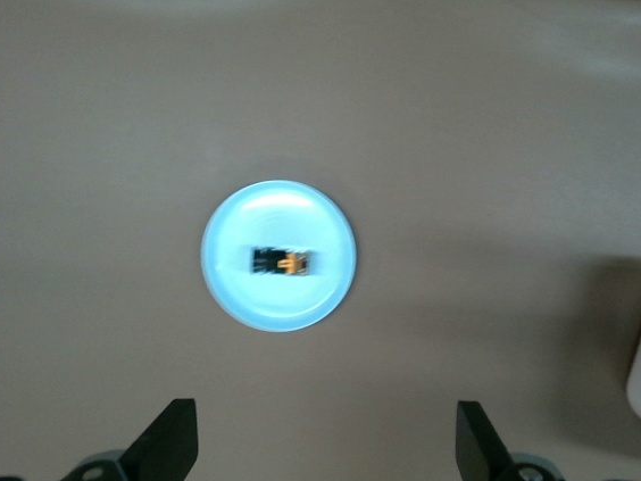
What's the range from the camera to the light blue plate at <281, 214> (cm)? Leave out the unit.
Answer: 54.3
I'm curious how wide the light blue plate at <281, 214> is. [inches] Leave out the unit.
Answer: 7.4
